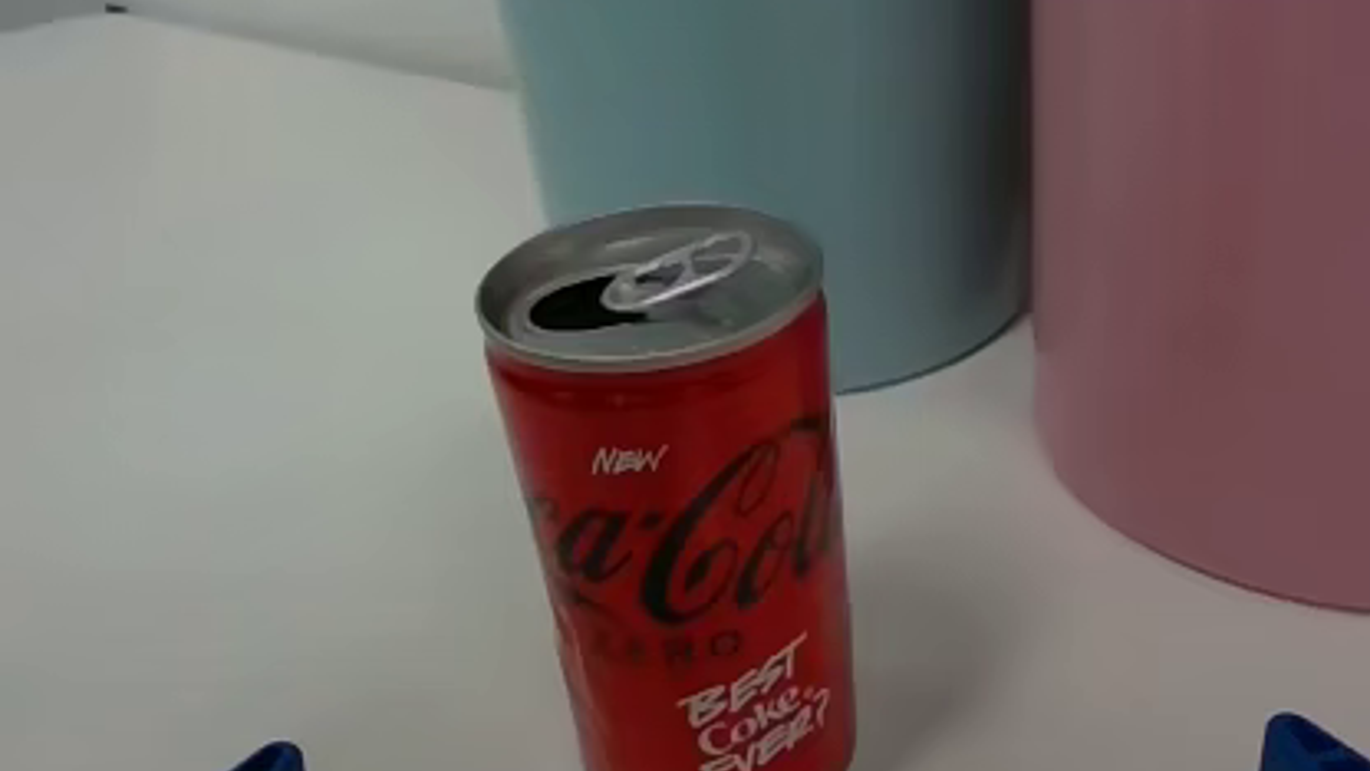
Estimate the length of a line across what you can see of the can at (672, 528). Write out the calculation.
Real size ≈ 4.7 cm
Edges: (540, 553), (838, 498)
Size in pixels = sqrt((838 - 540)^2 + (553 - 498)^2) = 303 px
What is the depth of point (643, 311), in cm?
18.8
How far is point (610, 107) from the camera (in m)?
0.33
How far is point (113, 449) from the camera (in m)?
0.36
